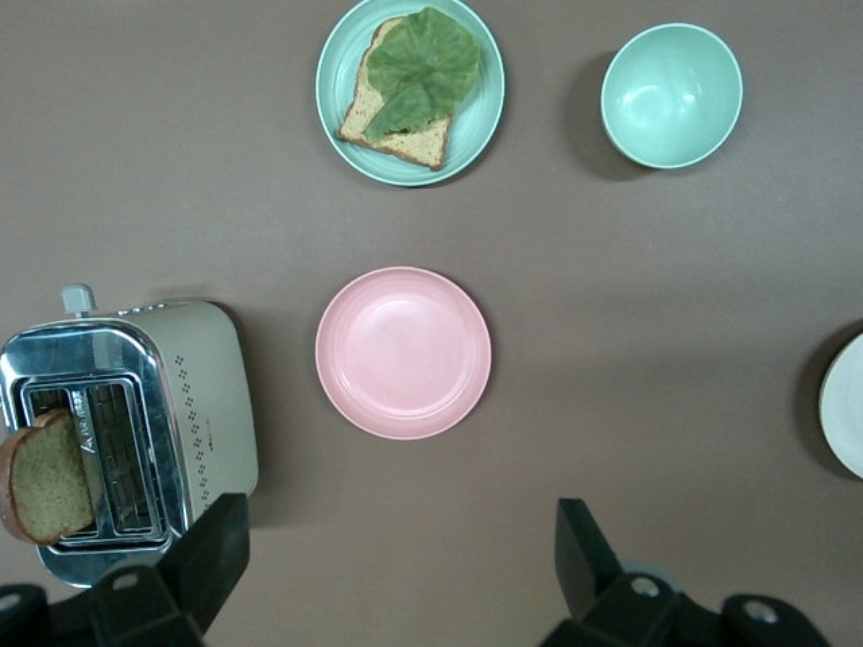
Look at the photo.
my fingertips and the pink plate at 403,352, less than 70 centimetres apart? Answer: Yep
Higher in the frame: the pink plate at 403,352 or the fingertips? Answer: The pink plate at 403,352
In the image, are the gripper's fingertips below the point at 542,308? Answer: Yep
